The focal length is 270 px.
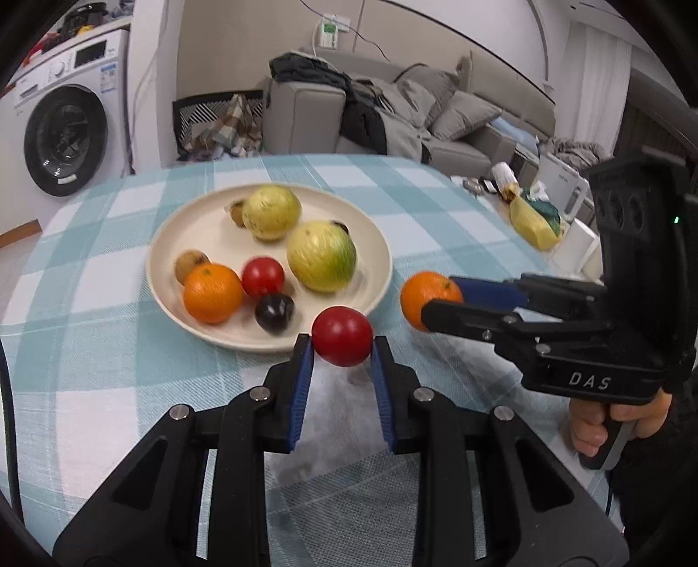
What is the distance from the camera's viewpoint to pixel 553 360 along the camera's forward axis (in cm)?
7.5

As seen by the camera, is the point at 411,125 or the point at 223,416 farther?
the point at 411,125

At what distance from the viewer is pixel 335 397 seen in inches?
5.83

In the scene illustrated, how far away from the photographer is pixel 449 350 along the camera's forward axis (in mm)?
186

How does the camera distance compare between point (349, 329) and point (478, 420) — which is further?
point (349, 329)

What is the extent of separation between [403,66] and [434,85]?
426mm

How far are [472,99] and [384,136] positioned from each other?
759 millimetres

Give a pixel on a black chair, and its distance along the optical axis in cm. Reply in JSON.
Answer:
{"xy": [195, 113], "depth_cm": 111.4}

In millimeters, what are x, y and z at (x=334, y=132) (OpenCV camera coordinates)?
(-25, -509, 877)

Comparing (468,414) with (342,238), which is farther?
(342,238)

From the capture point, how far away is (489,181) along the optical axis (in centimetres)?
75.1

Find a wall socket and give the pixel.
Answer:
[327,35]

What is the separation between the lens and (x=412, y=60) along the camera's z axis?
1.323 meters

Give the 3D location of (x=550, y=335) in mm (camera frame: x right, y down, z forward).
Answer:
(95, 28, 92)

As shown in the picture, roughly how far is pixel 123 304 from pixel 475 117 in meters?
1.619

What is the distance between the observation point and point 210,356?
15.0 centimetres

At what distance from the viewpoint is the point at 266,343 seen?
161mm

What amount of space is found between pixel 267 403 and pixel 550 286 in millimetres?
178

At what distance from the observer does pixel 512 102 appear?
1.650 metres

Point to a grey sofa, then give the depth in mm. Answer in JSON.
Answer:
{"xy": [456, 156], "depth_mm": 1142}
